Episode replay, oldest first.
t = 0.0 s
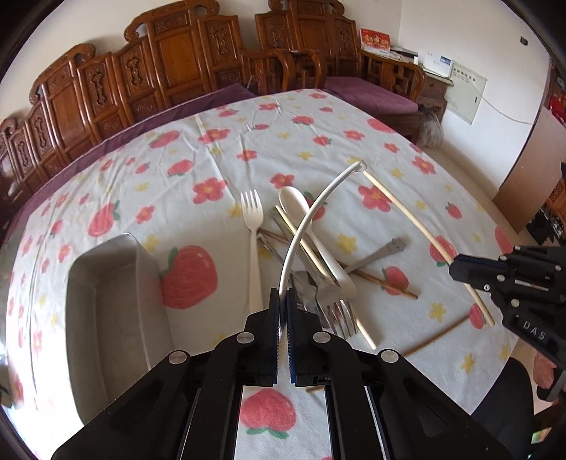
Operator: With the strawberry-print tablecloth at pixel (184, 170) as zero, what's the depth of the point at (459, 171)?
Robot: 0.829 m
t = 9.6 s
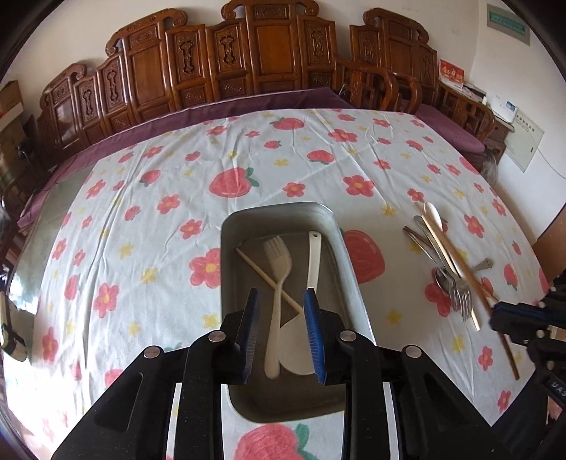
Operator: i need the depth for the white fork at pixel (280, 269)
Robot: 0.249 m
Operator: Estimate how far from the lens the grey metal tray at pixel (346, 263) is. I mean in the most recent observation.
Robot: 0.203 m
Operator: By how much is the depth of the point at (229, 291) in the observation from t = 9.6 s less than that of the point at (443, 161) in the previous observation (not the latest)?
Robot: 1.004 m
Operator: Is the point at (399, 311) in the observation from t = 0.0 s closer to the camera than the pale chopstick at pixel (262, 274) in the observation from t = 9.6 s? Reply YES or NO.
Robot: YES
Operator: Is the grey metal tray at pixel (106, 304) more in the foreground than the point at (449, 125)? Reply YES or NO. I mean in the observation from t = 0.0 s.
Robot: YES
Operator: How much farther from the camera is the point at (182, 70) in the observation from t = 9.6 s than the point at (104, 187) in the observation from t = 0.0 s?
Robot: 0.460 m
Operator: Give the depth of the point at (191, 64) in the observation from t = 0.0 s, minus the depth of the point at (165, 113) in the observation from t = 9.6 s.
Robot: -0.159 m
